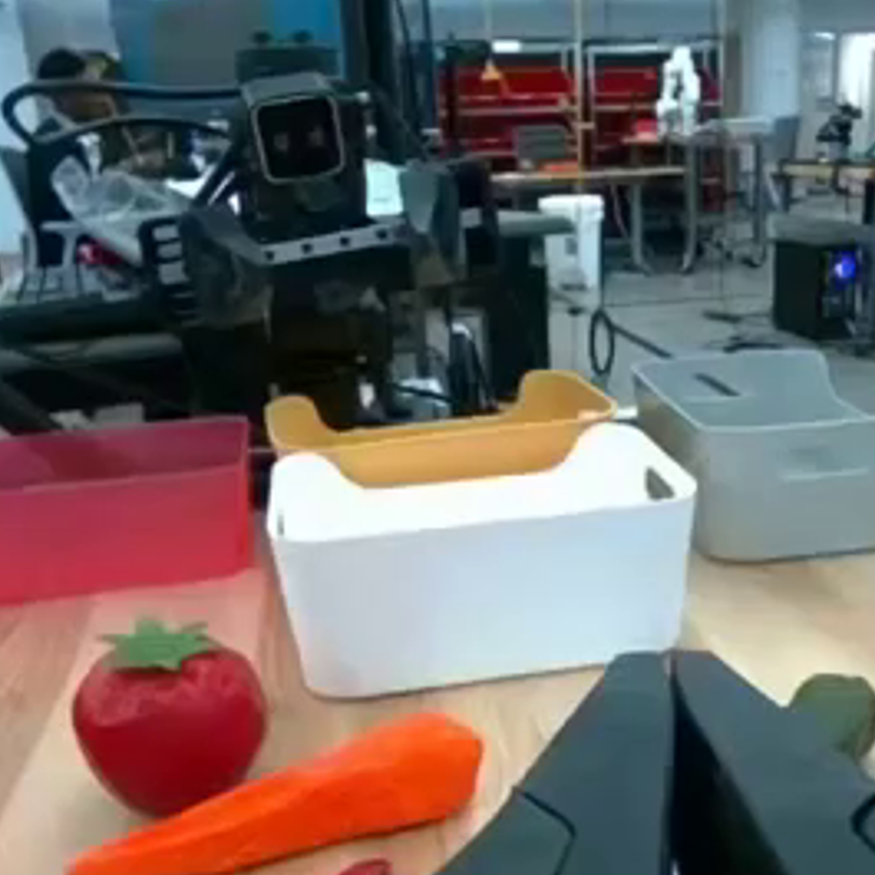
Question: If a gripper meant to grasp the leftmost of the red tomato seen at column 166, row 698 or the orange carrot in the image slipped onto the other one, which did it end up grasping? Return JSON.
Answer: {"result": "the orange carrot"}

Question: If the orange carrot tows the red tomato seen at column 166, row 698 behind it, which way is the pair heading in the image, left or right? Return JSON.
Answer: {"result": "right"}

